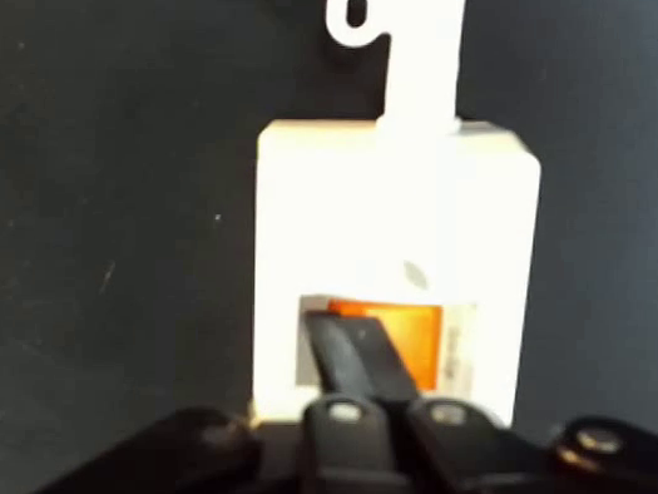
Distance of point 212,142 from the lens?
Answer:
Estimated at 20.4 cm.
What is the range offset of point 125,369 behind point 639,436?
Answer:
9.1 cm.
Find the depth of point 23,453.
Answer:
Depth: 22.6 cm.
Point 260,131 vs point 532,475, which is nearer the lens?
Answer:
Point 532,475 is in front.
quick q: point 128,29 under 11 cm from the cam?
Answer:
No
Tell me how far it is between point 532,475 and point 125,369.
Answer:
approx 13.1 cm
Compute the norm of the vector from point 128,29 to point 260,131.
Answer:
About 3.6 cm.
